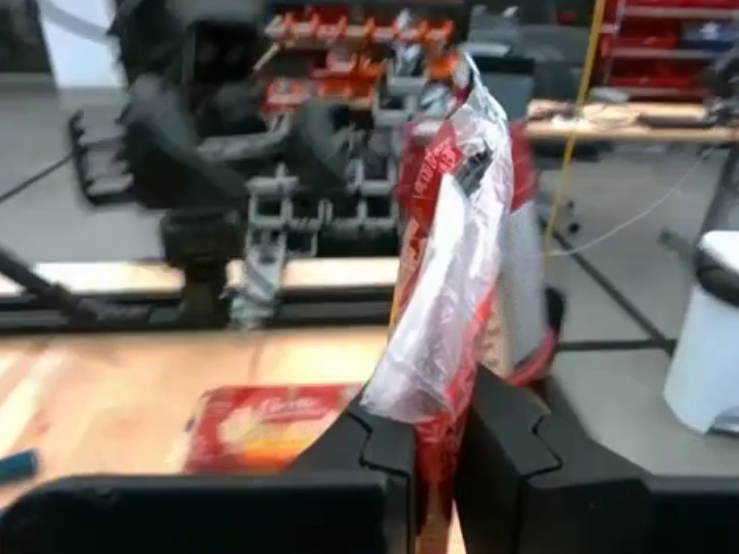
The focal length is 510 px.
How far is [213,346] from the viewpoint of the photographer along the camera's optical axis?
58.6 centimetres

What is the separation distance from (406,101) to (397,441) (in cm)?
212.2

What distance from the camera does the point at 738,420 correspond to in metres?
1.536

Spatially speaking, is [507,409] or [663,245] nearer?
[507,409]

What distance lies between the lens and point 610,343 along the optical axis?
6.534 feet

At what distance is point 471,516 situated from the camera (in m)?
0.078

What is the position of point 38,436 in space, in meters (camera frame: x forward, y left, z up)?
(0.462, 0.300, -0.145)

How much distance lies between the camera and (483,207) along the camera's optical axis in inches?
3.33

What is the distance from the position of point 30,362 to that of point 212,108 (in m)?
0.411

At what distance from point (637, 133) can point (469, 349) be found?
2.304 metres

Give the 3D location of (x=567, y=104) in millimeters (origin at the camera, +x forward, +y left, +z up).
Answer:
(2365, -924, 801)

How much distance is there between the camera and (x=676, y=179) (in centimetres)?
388.0

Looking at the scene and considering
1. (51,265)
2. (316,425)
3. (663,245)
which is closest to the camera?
(316,425)

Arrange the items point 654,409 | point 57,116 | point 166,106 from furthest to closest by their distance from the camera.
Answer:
point 57,116 > point 654,409 > point 166,106

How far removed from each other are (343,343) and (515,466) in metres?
0.541

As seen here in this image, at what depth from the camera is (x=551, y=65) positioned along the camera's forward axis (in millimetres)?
2449

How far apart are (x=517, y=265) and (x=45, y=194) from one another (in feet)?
11.243

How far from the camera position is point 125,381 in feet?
1.742

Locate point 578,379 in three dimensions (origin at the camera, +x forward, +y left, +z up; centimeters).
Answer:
(179.2, -74.3, -36.4)

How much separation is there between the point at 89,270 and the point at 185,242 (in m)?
0.261

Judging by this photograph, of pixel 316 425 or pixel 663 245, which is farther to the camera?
pixel 663 245

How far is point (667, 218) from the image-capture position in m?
3.195

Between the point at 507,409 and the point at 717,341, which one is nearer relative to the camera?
the point at 507,409
